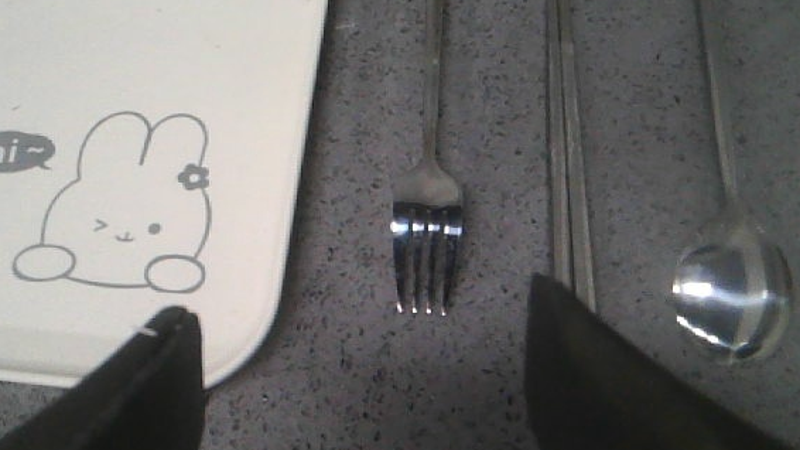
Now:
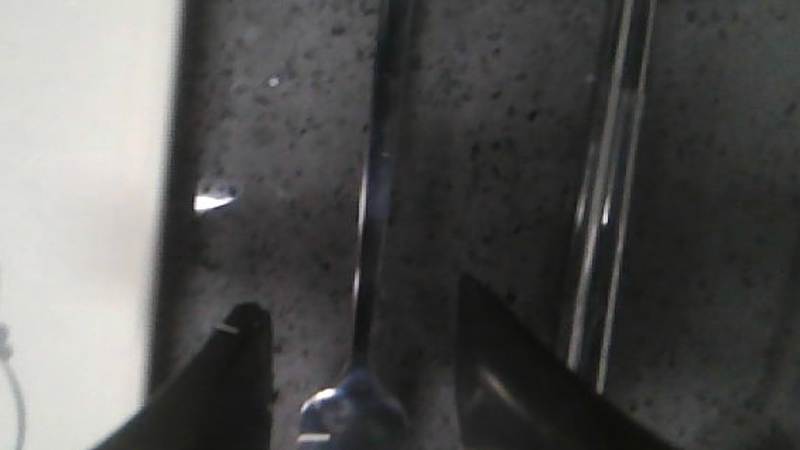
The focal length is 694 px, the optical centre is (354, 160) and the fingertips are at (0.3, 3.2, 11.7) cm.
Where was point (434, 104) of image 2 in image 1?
[459, 59]
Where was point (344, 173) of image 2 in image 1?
[411, 92]
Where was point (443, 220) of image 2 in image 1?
[470, 114]
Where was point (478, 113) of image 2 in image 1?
[484, 63]
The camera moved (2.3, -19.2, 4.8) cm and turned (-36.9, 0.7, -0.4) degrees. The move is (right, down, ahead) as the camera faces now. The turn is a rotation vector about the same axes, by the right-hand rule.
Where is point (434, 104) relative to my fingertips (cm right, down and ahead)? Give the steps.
Match in image 1: (459, 59)
Lens distortion: small
Corrected for the turn = (459, 59) rotated by (36.9, -0.7, 0.4) degrees = (493, -536)
Parallax in y = -536 − 104 = -640 px
Pixels from centre = -536 − 160 = -696 px
Depth = (focal length × move down − pixels from centre × move ahead) ÷ parallax = (694 × (-19.2) − (-696) × 4.8) ÷ (-640) = (-13324.8 − (-3340.8)) ÷ (-640) = -9984 ÷ (-640) = 15.6 cm
Right of the camera = (x − centre x) × depth ÷ focal length = (434 − 354) × 15.6 ÷ 694 = 1.8 cm
Down from the camera = (y − centre y) × depth ÷ focal length = (104 − 160) × 15.6 ÷ 694 = -1.3 cm
From the fingertips = (right, down, depth) − fingertips = (1.8, -1.3, 15.6) − (0.3, 3.2, 11.7) = (1.5, -4.5, 3.9) cm
Between the fingers? no
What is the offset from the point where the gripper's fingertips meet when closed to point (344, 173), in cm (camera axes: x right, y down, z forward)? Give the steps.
Match in image 1: (411, 92)
Lens distortion: small
Corrected for the turn = (411, 92) rotated by (36.9, -0.7, 0.4) degrees = (423, -475)
Parallax in y = -475 − 173 = -648 px
Pixels from centre = -475 − 160 = -635 px
Depth = (focal length × move down − pixels from centre × move ahead) ÷ parallax = (694 × (-19.2) − (-635) × 4.8) ÷ (-648) = (-13324.8 − (-3048)) ÷ (-648) = -10276.8 ÷ (-648) = 15.9 cm
Right of the camera = (x − centre x) × depth ÷ focal length = (344 − 354) × 15.9 ÷ 694 = -0.2 cm
Down from the camera = (y − centre y) × depth ÷ focal length = (173 − 160) × 15.9 ÷ 694 = 0.3 cm
From the fingertips = (right, down, depth) − fingertips = (-0.2, 0.3, 15.9) − (0.3, 3.2, 11.7) = (-0.5, -2.9, 4.2) cm
Between the fingers? no
